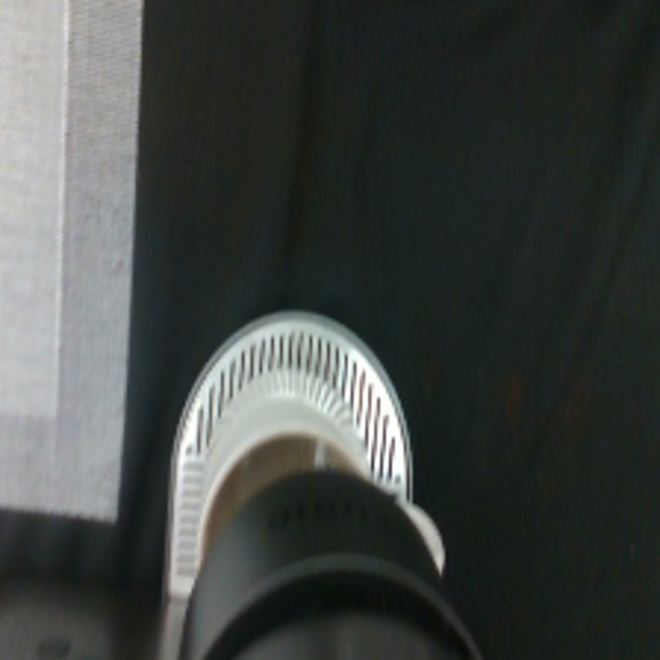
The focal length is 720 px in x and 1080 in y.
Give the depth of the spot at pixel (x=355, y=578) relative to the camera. That's 211 millimeters.
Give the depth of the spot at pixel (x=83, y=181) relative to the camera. That's 442 millimeters.
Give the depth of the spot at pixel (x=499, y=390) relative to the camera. That's 482 millimeters.
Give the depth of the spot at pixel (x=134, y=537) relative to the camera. That's 464 millimeters.
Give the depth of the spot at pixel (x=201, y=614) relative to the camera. That's 230 millimeters.
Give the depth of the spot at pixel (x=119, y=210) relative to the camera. That's 446 millimeters.
